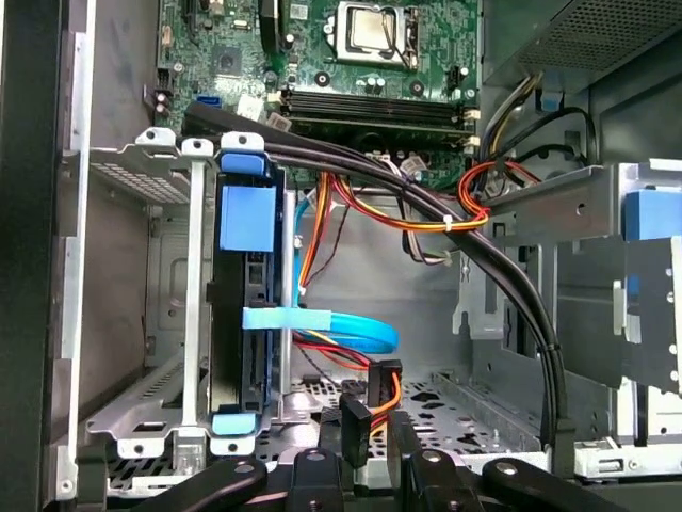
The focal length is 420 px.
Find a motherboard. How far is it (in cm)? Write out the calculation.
Location: (360, 75)
Opposite edges: (155, 92), (476, 92)
Size in the image = 476 - 155 = 321 px
Physical size ~ 24.3 cm
Depth = focal length * physical size / size in the image = 420 * 24.3 / 321 = 31.8 cm
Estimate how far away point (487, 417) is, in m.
0.236
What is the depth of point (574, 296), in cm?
22.0
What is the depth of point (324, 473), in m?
0.096
